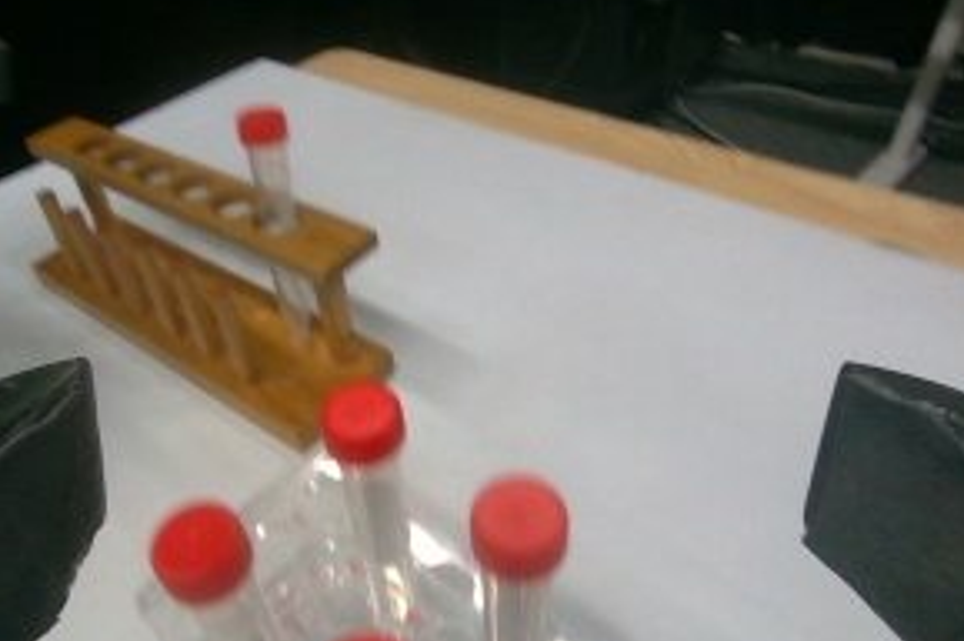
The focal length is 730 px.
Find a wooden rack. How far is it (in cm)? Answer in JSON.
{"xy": [185, 308], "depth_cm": 34.7}
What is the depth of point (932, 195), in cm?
146.0
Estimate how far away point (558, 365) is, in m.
0.36
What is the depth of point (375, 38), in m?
1.75
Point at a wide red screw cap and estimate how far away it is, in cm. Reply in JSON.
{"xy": [201, 552], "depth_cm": 15.4}
